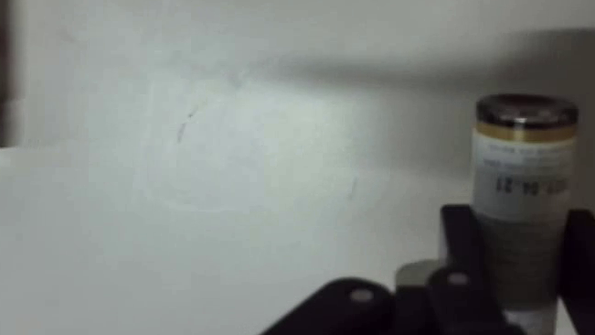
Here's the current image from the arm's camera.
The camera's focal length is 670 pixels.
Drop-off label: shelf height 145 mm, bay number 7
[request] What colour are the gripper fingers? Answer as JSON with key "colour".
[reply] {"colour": "black"}
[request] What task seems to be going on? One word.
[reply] Grasping
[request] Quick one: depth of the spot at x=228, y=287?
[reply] 248mm
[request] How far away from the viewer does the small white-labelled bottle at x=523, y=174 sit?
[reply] 151mm
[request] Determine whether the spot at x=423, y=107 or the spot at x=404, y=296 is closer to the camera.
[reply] the spot at x=404, y=296
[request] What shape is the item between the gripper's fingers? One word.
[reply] Cylindrical
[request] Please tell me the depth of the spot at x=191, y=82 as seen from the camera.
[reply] 231mm
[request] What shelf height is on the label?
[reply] 145 mm
